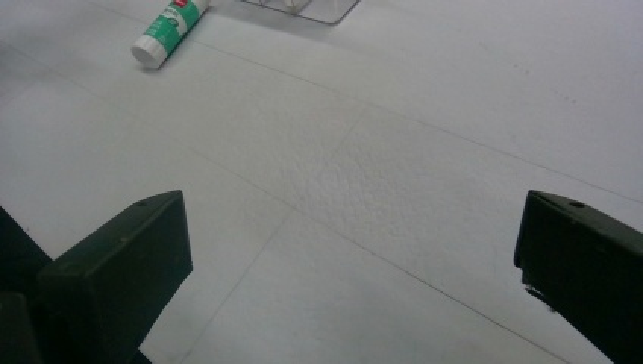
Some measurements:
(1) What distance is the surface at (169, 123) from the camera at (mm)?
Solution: 256 mm.
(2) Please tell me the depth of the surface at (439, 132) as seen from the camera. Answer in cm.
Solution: 21.0 cm.
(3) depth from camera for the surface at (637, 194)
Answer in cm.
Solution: 17.1 cm.
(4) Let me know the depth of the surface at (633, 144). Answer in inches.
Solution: 7.3 in.
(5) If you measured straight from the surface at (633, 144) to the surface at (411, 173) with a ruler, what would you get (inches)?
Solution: 4.8 in.
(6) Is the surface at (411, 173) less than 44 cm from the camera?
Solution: Yes.
